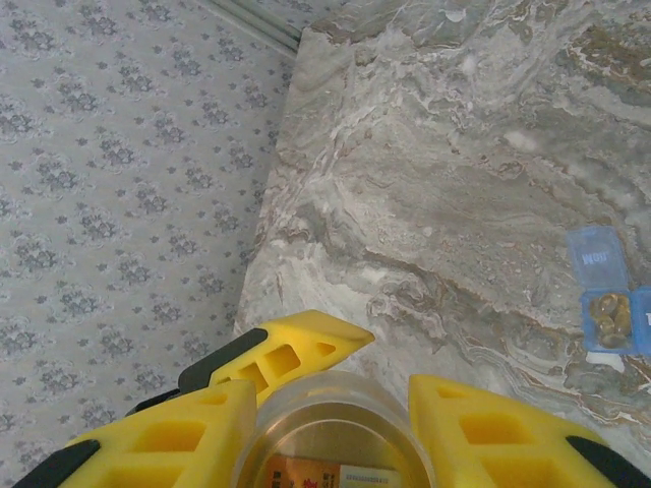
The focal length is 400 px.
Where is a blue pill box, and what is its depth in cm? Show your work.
Pixel: (593, 246)
Endpoints: (602, 227), (623, 353)
Span in pixels = sqrt((623 - 602)**2 + (353 - 227)**2) = 128 px
True span ~ 8.4 cm
Distance = focal length * true span / span in pixels = 400 * 8.4 / 128 = 26.2 cm
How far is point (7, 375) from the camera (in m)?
0.54
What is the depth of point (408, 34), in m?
0.47
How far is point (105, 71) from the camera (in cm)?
57.8
